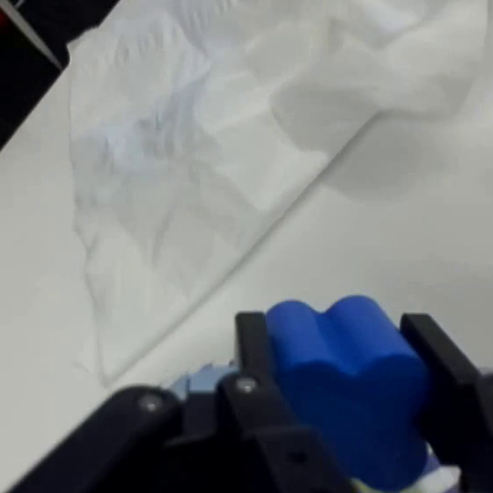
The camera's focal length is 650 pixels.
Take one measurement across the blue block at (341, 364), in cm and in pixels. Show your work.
Physical span ~ 5.5 cm
Endpoints: (291, 300), (426, 474)
Apparent span = sqrt((426 - 291)**2 + (474 - 300)**2) = 220 px
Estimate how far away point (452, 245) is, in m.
0.263
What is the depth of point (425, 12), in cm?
24.7
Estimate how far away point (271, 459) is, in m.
0.095
